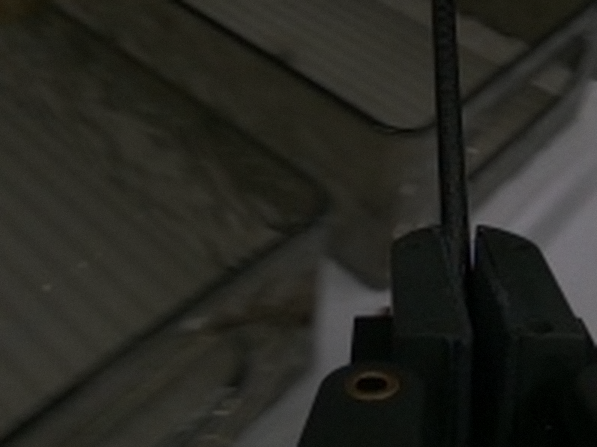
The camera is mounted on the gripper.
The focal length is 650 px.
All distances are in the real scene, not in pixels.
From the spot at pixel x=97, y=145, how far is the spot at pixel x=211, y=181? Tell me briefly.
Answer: Looks like 0.075 metres.
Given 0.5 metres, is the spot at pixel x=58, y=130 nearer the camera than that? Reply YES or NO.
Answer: YES.
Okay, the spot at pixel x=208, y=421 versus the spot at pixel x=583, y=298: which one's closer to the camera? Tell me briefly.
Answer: The spot at pixel x=208, y=421 is closer to the camera.
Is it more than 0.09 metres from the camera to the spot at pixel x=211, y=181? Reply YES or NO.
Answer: YES.
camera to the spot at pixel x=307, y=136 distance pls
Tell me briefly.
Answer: That's 0.210 metres.
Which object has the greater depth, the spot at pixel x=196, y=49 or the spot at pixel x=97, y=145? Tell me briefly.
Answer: The more distant is the spot at pixel x=97, y=145.
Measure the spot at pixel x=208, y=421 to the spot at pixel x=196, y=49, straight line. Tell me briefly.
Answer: Approximately 0.122 metres.
